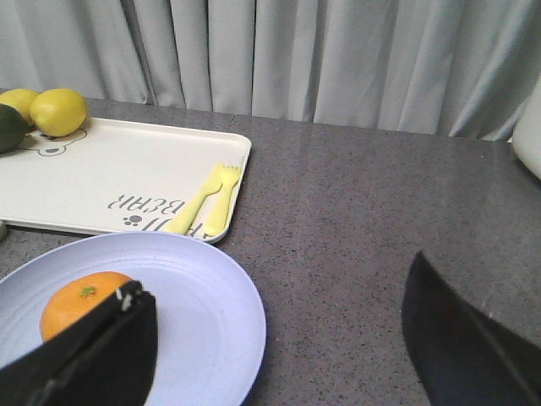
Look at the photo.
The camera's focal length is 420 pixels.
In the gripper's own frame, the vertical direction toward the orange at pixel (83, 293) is down.
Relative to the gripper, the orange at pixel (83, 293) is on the left.
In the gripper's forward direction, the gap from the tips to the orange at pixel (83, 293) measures 155 mm.
